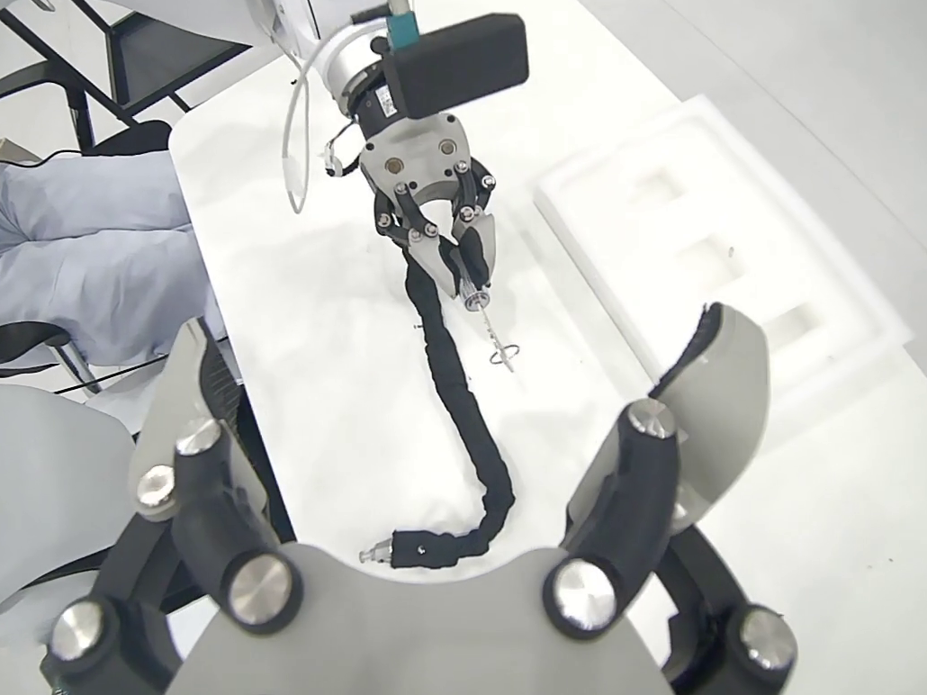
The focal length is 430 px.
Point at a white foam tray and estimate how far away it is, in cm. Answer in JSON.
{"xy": [674, 219], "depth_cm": 42.0}
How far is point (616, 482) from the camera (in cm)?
7.2
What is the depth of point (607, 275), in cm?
41.1
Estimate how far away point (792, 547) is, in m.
0.344
